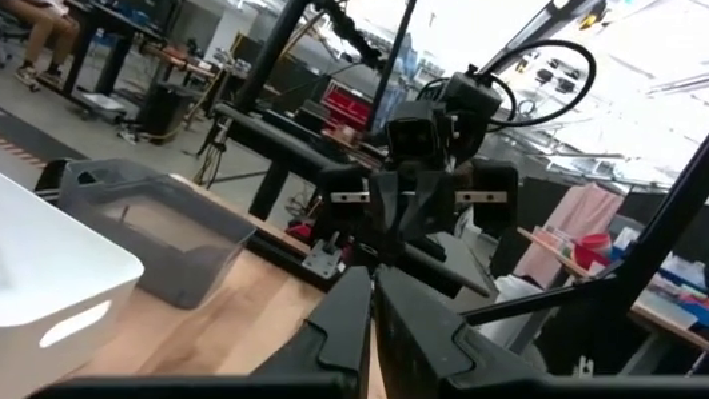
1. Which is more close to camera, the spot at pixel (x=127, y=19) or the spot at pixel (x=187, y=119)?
the spot at pixel (x=127, y=19)
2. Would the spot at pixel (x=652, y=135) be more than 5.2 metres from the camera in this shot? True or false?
false
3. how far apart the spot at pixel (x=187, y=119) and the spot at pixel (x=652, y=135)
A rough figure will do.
about 4.5 metres
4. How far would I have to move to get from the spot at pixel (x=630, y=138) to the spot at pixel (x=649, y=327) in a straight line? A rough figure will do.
about 2.6 metres
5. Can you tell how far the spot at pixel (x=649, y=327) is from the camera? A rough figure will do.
about 2.1 metres
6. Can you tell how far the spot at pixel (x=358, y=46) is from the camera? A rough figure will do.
about 1.3 metres
